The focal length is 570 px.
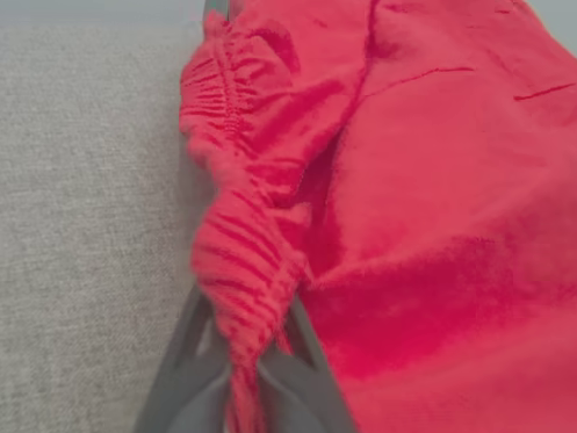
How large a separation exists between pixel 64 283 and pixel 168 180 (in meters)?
0.05

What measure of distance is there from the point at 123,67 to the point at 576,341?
7.82 inches

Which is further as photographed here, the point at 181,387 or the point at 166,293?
the point at 166,293

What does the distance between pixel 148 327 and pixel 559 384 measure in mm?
99

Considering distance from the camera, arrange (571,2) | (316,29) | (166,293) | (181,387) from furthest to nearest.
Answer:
(571,2), (316,29), (166,293), (181,387)

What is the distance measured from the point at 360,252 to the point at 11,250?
0.09m

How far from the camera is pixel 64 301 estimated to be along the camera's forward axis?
0.14 metres

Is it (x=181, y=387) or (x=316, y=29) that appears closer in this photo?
(x=181, y=387)

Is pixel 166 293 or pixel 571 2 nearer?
pixel 166 293

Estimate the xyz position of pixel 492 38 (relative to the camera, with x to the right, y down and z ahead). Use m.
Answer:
(0.078, -0.068, 0.226)

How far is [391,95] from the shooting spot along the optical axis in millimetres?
188

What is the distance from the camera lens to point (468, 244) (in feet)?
0.47

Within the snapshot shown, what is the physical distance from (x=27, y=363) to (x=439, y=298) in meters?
0.10

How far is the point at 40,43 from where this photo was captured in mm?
252

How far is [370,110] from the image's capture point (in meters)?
0.18

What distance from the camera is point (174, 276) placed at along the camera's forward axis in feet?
0.52

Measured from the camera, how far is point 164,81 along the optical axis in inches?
9.55

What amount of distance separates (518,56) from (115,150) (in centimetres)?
15.4

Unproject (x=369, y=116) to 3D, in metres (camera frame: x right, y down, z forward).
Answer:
(0.025, -0.031, 0.180)

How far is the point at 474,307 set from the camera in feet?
0.48

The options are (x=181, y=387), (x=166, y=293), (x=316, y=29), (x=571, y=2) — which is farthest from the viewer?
(x=571, y=2)

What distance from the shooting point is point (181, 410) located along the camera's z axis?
2.84 inches

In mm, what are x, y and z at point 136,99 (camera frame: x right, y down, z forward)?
(-61, -46, 226)
